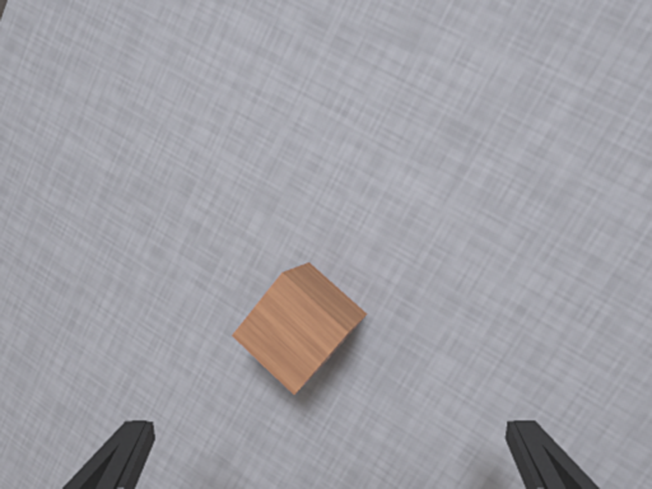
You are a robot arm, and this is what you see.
<question>Using depth, how far is point (474, 462) from the cube near (298, 325) in inches? Round it.</question>
<answer>3 inches</answer>
<question>what's the real distance point (218, 312) to point (548, 214)
I need it in inches. Round it.</question>
<answer>4 inches</answer>
<question>What depth does the camera see the cube near (298, 325) at in inches? Round it.</question>
<answer>6 inches</answer>
<question>What is the depth value of point (218, 312) in inches? Round it.</question>
<answer>8 inches</answer>
<question>Work out how far point (138, 27) is from point (525, 110). I need it in inches. Round it.</question>
<answer>5 inches</answer>
